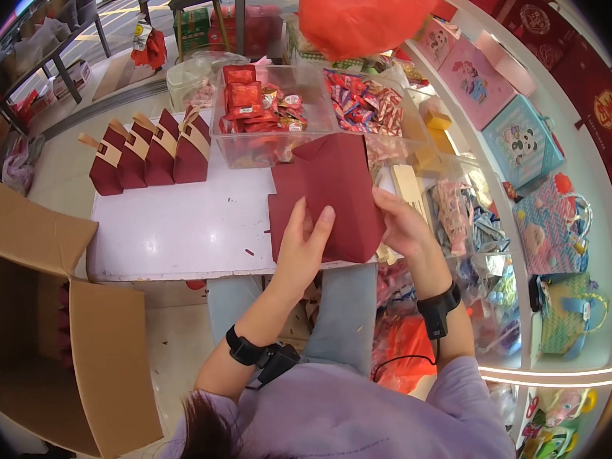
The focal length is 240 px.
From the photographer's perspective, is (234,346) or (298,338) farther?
(298,338)

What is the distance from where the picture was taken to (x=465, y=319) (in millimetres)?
301

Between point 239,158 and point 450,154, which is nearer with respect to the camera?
point 239,158

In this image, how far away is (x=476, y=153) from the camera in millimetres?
643

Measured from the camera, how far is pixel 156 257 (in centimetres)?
44.3

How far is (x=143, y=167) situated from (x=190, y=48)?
5.660ft

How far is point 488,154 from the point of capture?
1.950 ft

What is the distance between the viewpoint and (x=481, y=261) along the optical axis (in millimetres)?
710

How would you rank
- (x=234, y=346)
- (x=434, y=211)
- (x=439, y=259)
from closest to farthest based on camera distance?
(x=234, y=346) → (x=439, y=259) → (x=434, y=211)

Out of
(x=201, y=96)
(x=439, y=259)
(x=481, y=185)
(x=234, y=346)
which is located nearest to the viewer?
(x=234, y=346)

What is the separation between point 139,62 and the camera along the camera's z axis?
1.029 meters

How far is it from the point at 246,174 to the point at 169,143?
0.205m

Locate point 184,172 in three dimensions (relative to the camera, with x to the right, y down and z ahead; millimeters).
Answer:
(-280, -133, 483)

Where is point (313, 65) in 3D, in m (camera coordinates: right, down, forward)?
(0.038, -0.714, 0.844)

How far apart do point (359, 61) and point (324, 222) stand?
38.65 inches

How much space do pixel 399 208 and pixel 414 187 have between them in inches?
12.45

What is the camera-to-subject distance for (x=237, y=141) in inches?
18.94

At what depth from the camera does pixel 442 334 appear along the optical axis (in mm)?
283

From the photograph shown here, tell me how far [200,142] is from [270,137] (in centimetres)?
16.6

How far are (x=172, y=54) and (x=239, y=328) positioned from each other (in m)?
2.805

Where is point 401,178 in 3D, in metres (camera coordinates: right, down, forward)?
(0.260, -0.138, 0.592)

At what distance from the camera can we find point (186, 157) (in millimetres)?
464
